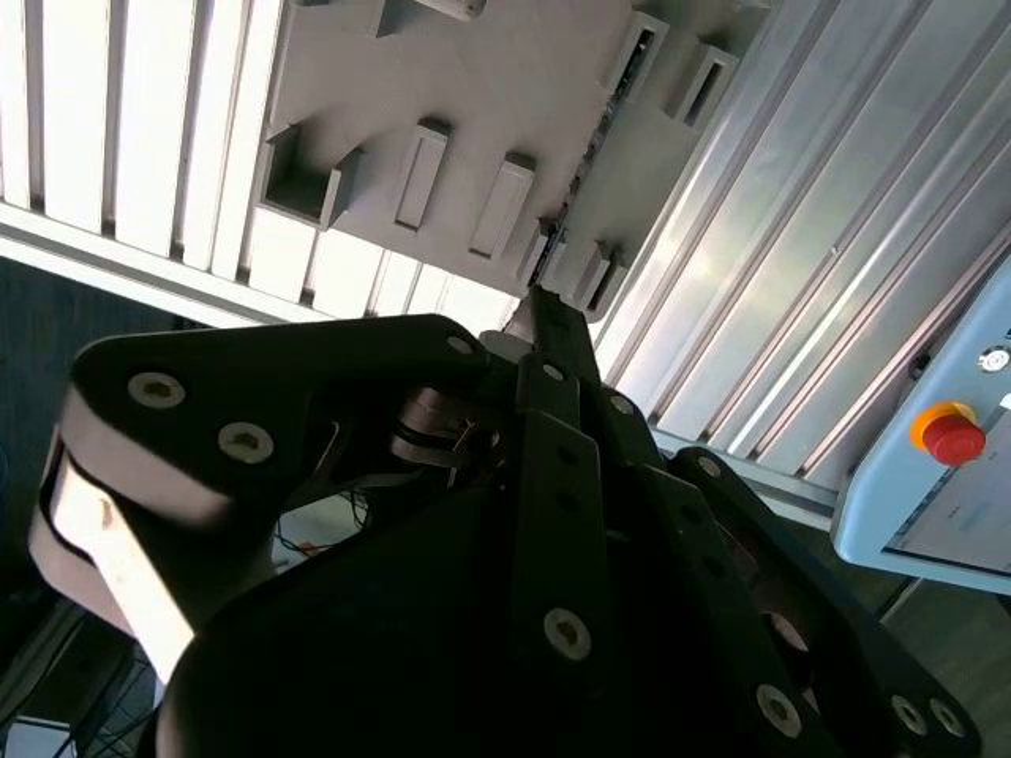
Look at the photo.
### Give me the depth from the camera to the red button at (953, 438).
Approx. 35.4 centimetres

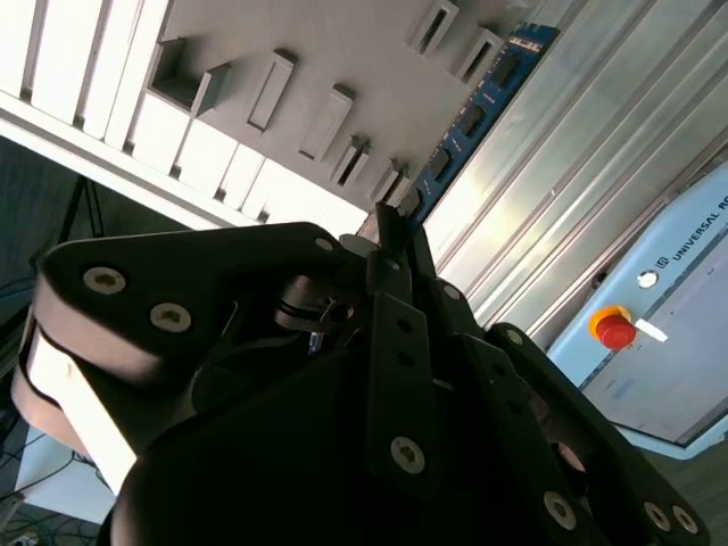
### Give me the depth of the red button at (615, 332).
Approx. 37.2 centimetres

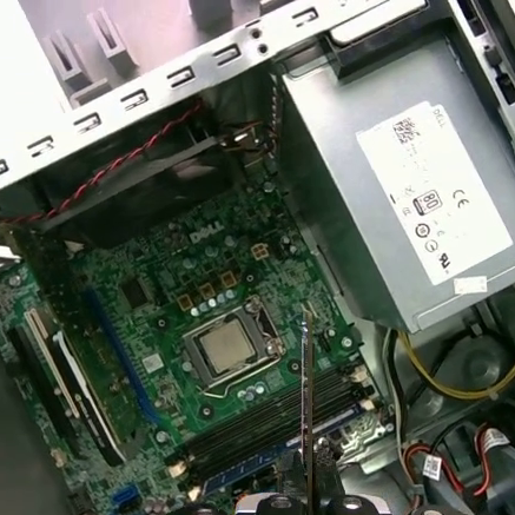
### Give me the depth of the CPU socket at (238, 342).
Approx. 34.9 centimetres

